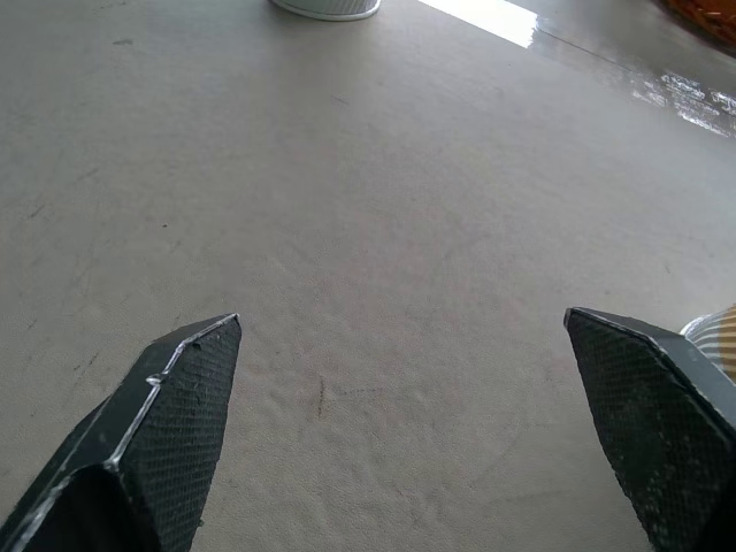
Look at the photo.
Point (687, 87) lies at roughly 277 mm from the camera.
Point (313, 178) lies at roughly 181 mm from the camera.
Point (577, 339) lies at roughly 99 mm from the camera.
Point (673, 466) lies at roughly 65 mm from the camera.
